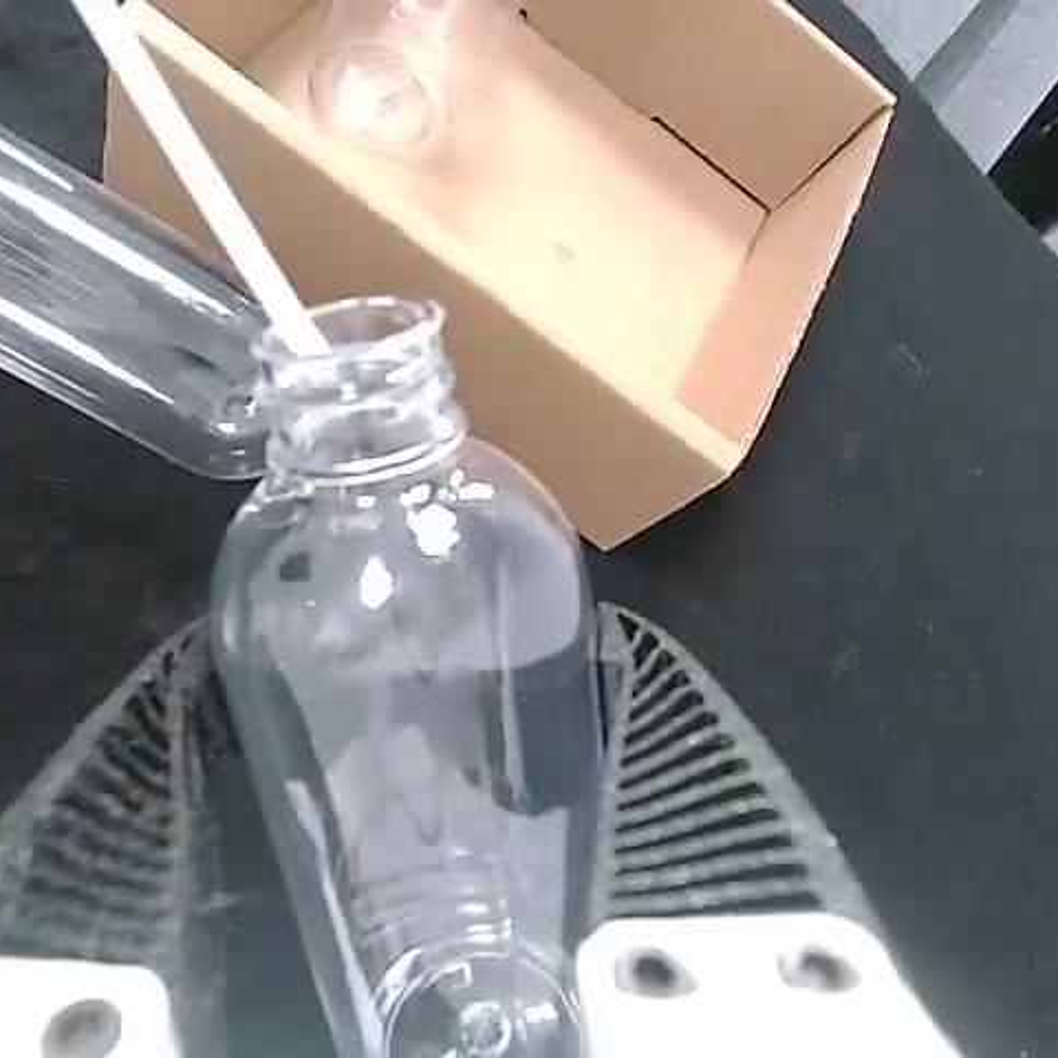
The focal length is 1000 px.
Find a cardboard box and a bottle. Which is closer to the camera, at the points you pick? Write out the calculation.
Cardboard box: at (627, 221), depth ≈ 30.2 cm
Bottle: at (402, 633), depth ≈ 10.7 cm
Depths: 10.7 < 30.2
Closer to the camera: bottle
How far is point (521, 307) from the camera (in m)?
0.203
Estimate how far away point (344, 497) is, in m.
0.106
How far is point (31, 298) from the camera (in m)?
0.199
